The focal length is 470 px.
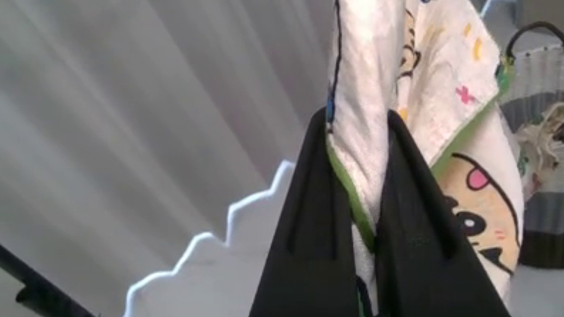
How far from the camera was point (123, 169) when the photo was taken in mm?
1342

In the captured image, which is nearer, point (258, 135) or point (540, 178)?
point (540, 178)

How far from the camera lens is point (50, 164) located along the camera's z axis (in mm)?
1220

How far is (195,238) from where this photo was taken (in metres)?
1.608

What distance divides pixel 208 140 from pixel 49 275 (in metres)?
0.574

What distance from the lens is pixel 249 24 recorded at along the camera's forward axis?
1.346 metres

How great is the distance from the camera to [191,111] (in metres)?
1.374

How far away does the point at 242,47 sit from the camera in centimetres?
136.5

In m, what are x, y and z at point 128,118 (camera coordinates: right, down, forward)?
(-0.411, -0.110, 1.277)

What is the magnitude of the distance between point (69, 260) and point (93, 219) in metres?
0.136

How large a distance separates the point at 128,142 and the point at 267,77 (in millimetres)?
454

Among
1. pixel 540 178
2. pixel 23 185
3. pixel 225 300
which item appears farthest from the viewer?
pixel 225 300

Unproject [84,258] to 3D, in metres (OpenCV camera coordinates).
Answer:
(-0.570, 0.288, 1.406)

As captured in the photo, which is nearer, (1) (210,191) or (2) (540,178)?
(2) (540,178)

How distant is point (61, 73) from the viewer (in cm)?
113.0

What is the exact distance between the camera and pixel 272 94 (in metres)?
1.492

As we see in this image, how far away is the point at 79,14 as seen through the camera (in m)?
1.091

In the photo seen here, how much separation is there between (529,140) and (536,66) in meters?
0.380

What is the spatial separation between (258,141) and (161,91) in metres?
0.392

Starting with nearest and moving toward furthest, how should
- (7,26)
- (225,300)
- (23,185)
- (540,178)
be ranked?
(540,178) < (7,26) < (23,185) < (225,300)

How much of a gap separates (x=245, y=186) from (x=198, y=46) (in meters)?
0.544

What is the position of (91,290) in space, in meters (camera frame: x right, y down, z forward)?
(-0.568, 0.396, 1.458)
